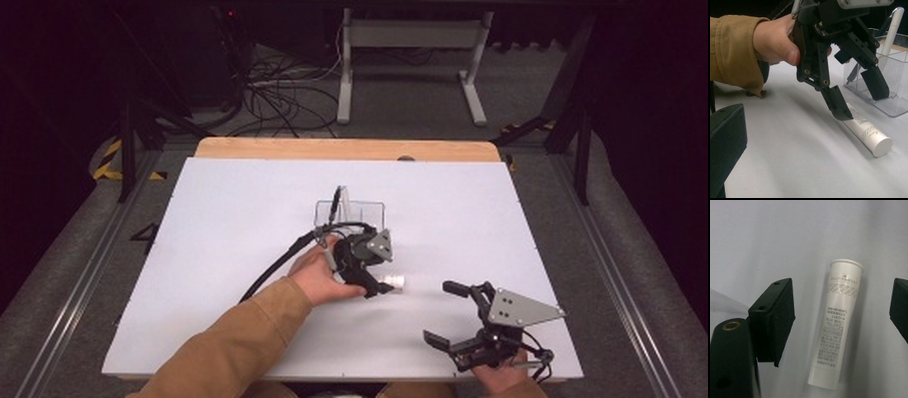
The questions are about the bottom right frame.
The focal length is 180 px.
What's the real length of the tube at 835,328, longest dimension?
8.8 cm.

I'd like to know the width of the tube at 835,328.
1.9 cm.

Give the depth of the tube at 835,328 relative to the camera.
12.2 cm.

